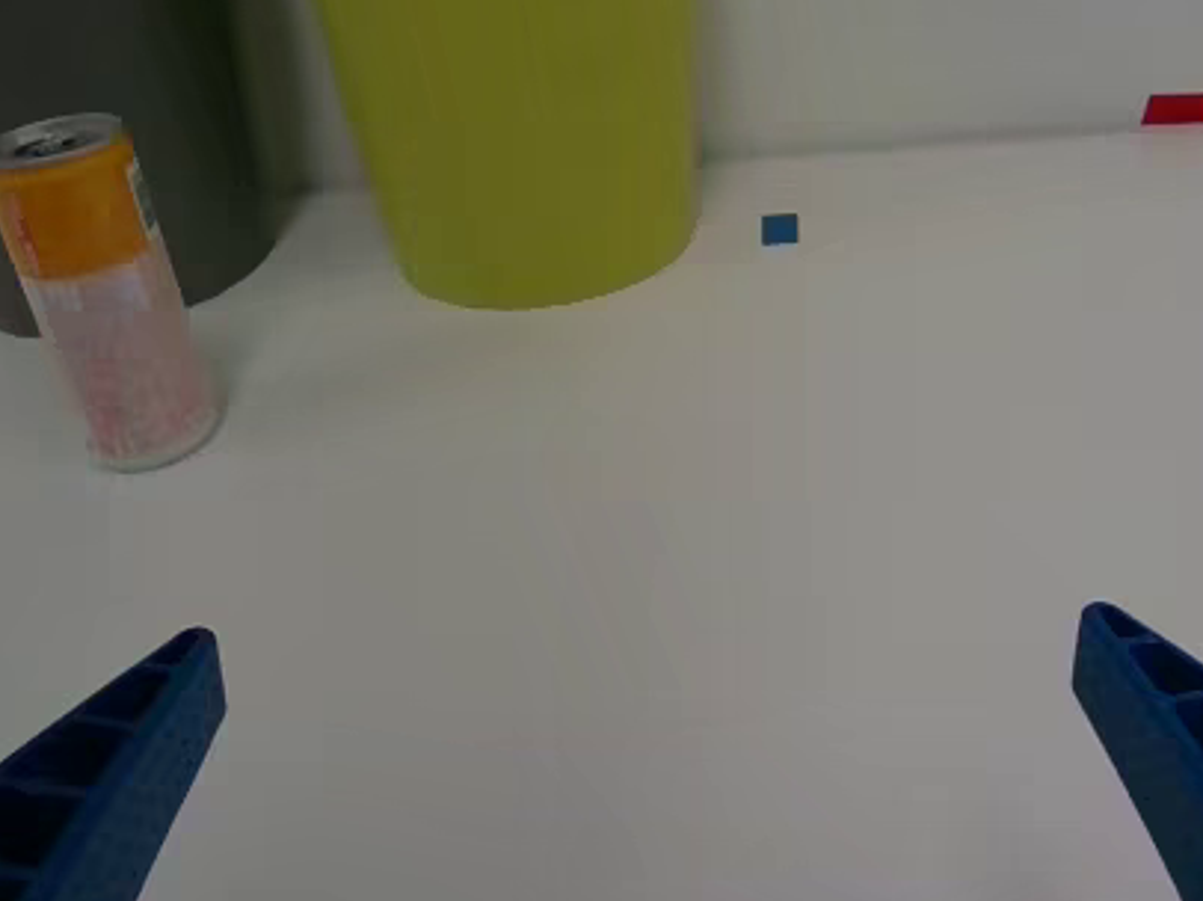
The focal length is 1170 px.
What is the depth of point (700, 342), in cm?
51.1
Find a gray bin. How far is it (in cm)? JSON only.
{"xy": [96, 45], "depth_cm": 51.3}
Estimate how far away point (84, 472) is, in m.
0.467
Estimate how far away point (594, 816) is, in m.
0.300
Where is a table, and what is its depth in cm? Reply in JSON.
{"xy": [831, 606], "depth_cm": 35.9}
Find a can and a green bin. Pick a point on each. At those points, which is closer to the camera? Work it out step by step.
Can: at (102, 288), depth ≈ 42.5 cm
Green bin: at (508, 34), depth ≈ 48.0 cm
Depths: 42.5 < 48.0
Closer: can
